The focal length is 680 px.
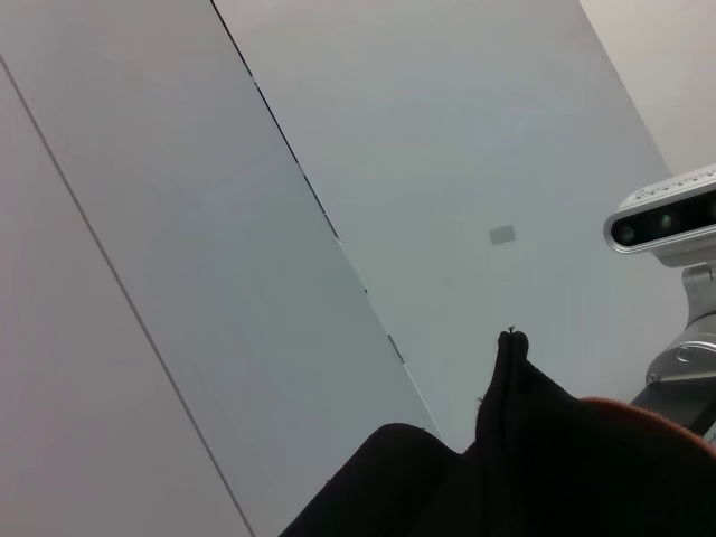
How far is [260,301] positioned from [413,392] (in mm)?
311

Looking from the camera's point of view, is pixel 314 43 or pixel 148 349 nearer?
pixel 148 349

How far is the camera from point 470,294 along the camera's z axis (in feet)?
2.99

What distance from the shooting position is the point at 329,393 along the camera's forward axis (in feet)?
2.57

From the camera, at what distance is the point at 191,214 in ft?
2.35

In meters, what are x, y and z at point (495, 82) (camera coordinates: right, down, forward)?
(0.180, -0.237, 0.855)

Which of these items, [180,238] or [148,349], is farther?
[180,238]

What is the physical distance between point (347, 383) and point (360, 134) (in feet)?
1.11

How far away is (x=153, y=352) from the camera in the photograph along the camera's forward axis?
587mm

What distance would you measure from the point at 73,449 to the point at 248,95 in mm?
584

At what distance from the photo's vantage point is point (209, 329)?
2.168ft

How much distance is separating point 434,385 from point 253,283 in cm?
33.5

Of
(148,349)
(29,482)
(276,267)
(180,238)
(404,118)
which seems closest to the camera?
(29,482)

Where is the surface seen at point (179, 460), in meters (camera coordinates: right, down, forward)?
(-0.140, 0.154, 0.561)

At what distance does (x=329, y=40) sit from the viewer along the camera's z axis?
91.8 centimetres

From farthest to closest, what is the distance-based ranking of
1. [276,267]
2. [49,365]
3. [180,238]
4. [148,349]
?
[276,267]
[180,238]
[148,349]
[49,365]

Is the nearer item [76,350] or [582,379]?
[76,350]

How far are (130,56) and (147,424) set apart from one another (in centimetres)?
41.9

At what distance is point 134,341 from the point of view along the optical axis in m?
0.57

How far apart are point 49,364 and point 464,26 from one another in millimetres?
630

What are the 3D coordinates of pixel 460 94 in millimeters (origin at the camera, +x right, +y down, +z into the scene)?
(140, -226, 871)

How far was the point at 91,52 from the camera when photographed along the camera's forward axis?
0.70 m

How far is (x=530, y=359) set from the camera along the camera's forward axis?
2.946 ft
